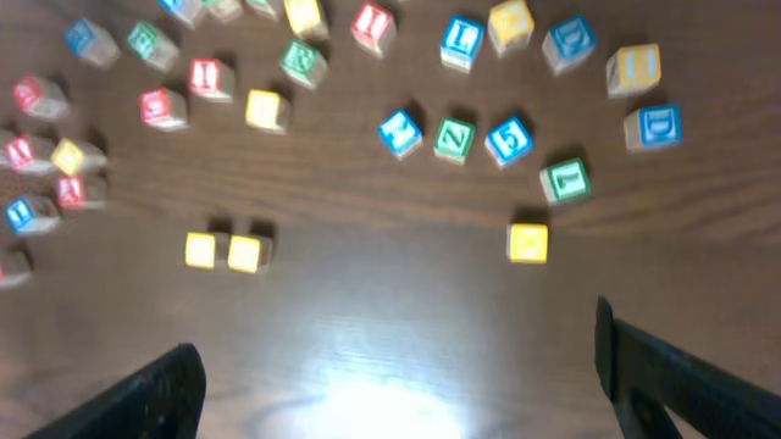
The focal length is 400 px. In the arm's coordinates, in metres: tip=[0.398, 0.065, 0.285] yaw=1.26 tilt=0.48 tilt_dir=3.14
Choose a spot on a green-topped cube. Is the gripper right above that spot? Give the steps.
Green-topped cube: at (457, 132)
Going straight down, the gripper lands at: (435, 263)
Error right in the image ≈ 0.020 m
Error up in the image ≈ 0.119 m
Image right, in the arm's axes = (cos(yaw), sin(yaw)) = (cos(1.26), sin(1.26)) = (0.306, 0.952)
Image up, in the arm's axes = (-sin(yaw), cos(yaw)) = (-0.952, 0.306)
Move = error right × image right + error up × image up = 0.020 × (0.306, 0.952) + 0.119 × (-0.952, 0.306) = (-0.107, 0.055) m
Target = tip + move = (0.398, 0.065) + (-0.107, 0.055) = (0.291, 0.120) m
Distance to move = √((-0.107)² + 0.055²) = 0.120 m
Lined up (within 0.02 m)? 0.120 ≥ 0.02, so no
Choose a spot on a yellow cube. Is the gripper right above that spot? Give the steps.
Yellow cube: at (527, 235)
Going straight down, the gripper lands at: (435, 263)
Error right in the image ≈ 0.081 m
Error up in the image ≈ 0.027 m
Image right, in the arm's axes = (cos(yaw), sin(yaw)) = (cos(1.26), sin(1.26)) = (0.306, 0.952)
Image up, in the arm's axes = (-sin(yaw), cos(yaw)) = (-0.952, 0.306)
Move = error right × image right + error up × image up = 0.081 × (0.306, 0.952) + 0.027 × (-0.952, 0.306) = (-0.001, 0.085) m
Target = tip + move = (0.398, 0.065) + (-0.001, 0.085) = (0.397, 0.150) m
Distance to move = √((-0.001)² + 0.085²) = 0.085 m
Lined up (within 0.02 m)? 0.085 ≥ 0.02, so no
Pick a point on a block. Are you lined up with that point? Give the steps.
Block: at (632, 68)
Going straight down, the gripper lands at: (435, 263)
Error right in the image ≈ 0.165 m
Error up in the image ≈ 0.169 m
Image right, in the arm's axes = (cos(yaw), sin(yaw)) = (cos(1.26), sin(1.26)) = (0.306, 0.952)
Image up, in the arm's axes = (-sin(yaw), cos(yaw)) = (-0.952, 0.306)
Move = error right × image right + error up × image up = 0.165 × (0.306, 0.952) + 0.169 × (-0.952, 0.306) = (-0.110, 0.209) m
Target = tip + move = (0.398, 0.065) + (-0.110, 0.209) = (0.288, 0.274) m
Distance to move = √((-0.110)² + 0.209²) = 0.236 m
Lined up (within 0.02 m)? 0.236 ≥ 0.02, so no
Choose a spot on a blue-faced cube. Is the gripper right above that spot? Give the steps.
Blue-faced cube: at (461, 42)
Going straight down, the gripper lands at: (435, 263)
Error right in the image ≈ 0.024 m
Error up in the image ≈ 0.199 m
Image right, in the arm's axes = (cos(yaw), sin(yaw)) = (cos(1.26), sin(1.26)) = (0.306, 0.952)
Image up, in the arm's axes = (-sin(yaw), cos(yaw)) = (-0.952, 0.306)
Move = error right × image right + error up × image up = 0.024 × (0.306, 0.952) + 0.199 × (-0.952, 0.306) = (-0.182, 0.084) m
Target = tip + move = (0.398, 0.065) + (-0.182, 0.084) = (0.216, 0.149) m
Distance to move = √((-0.182)² + 0.084²) = 0.200 m
Lined up (within 0.02 m)? 0.200 ≥ 0.02, so no
